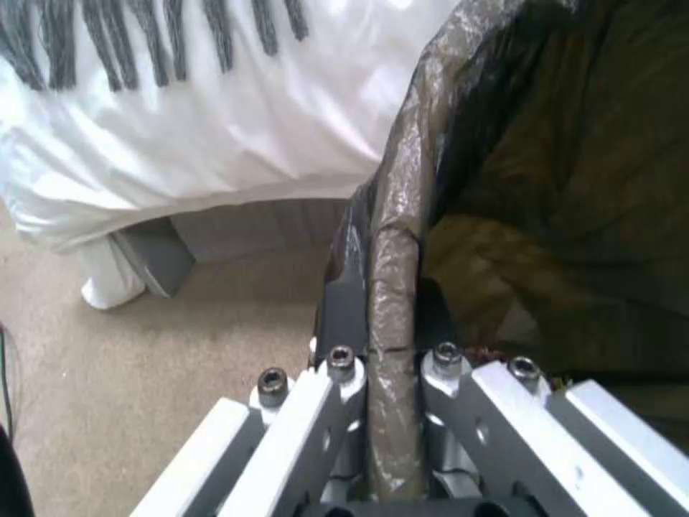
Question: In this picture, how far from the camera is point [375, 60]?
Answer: The camera is 343 mm from point [375, 60].

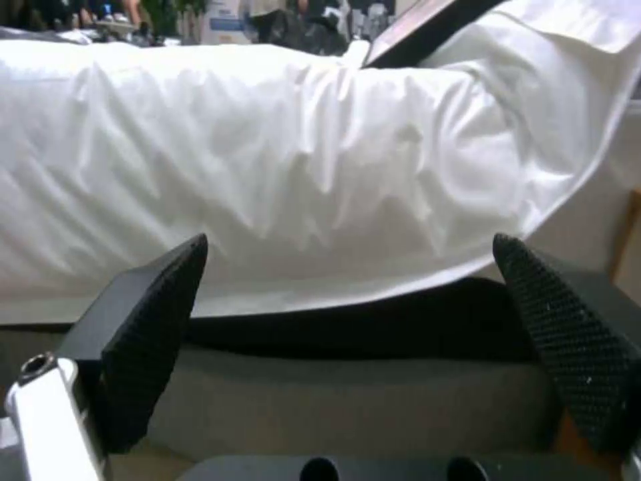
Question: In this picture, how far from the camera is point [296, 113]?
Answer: The camera is 416 mm from point [296, 113].

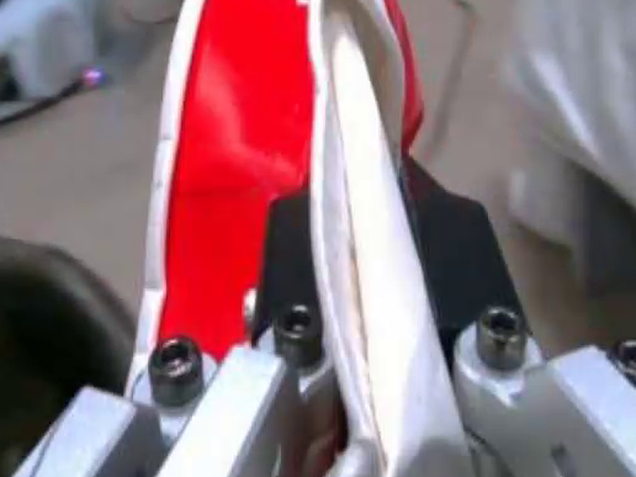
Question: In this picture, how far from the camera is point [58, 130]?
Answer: The camera is 1658 mm from point [58, 130].

